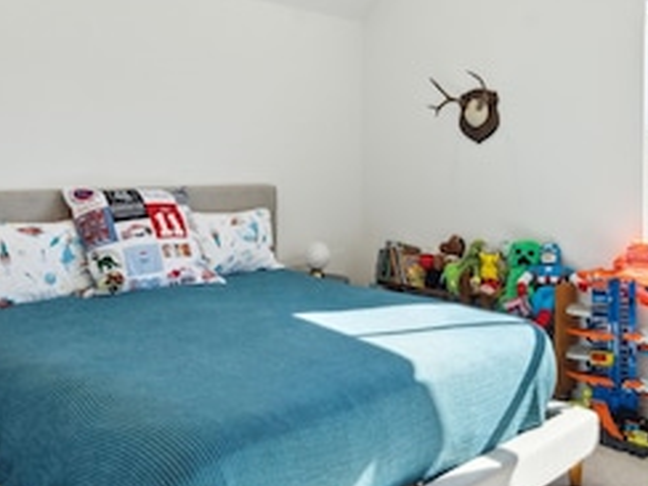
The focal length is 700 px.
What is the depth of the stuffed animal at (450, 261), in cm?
392.4
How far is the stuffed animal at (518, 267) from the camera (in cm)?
362.7
